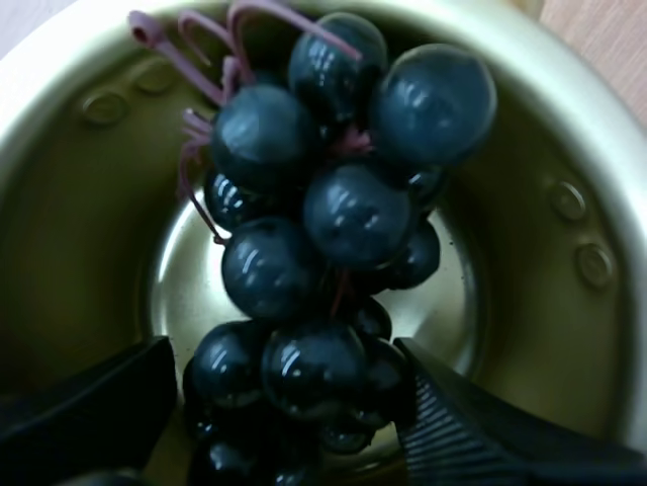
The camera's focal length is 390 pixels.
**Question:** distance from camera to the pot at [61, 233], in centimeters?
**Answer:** About 10.7 centimeters from the camera.

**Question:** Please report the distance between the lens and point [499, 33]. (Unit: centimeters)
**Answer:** Point [499, 33] sits about 7.3 centimeters away.

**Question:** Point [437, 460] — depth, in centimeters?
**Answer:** I'd say 7.8 centimeters.

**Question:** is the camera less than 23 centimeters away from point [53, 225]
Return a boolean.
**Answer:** True

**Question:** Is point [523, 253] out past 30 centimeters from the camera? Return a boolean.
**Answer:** False

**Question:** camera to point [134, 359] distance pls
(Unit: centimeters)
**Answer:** The camera is 9.6 centimeters from point [134, 359].

